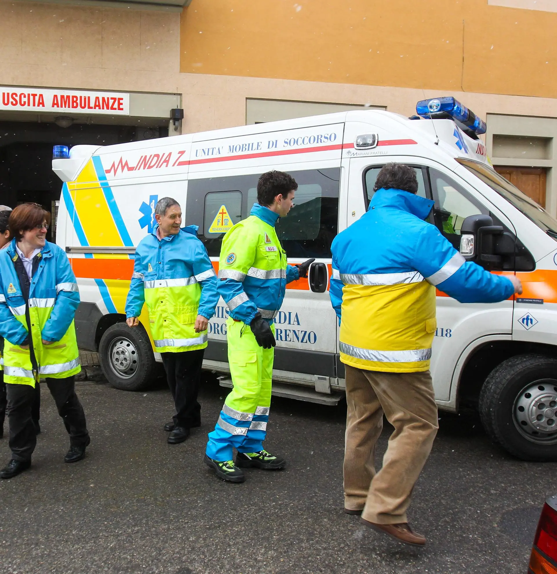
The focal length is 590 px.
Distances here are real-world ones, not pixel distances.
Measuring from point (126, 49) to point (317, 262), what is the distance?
7046mm

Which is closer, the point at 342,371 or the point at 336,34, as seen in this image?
the point at 342,371

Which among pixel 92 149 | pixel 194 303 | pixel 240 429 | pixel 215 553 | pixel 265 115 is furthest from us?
pixel 265 115

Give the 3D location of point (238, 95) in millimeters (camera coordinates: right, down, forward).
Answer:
(-681, -3293, 10211)

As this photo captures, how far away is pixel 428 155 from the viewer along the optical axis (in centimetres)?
422

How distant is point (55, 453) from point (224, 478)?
4.61 feet

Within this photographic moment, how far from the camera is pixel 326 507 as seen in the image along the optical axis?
11.0 feet

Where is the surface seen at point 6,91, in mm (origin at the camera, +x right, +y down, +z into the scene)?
(-4422, -3184, 9641)

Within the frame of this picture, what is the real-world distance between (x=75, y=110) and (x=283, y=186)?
735cm

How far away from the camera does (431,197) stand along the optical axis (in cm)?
423

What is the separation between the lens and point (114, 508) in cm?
338

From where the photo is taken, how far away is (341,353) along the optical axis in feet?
10.1

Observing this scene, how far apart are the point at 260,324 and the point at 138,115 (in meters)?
7.59

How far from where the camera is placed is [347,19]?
407 inches

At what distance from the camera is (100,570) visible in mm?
2730

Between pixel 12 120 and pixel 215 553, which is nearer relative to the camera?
pixel 215 553

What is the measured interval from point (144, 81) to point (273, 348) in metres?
7.67

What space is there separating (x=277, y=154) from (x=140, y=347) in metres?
2.39

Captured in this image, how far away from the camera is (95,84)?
9.91m

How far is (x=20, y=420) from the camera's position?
3842 mm

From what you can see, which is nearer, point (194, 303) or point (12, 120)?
point (194, 303)

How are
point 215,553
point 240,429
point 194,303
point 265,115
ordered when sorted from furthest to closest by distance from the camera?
point 265,115 > point 194,303 > point 240,429 > point 215,553

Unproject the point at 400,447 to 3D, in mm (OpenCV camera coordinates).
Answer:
(570, 748, 2762)
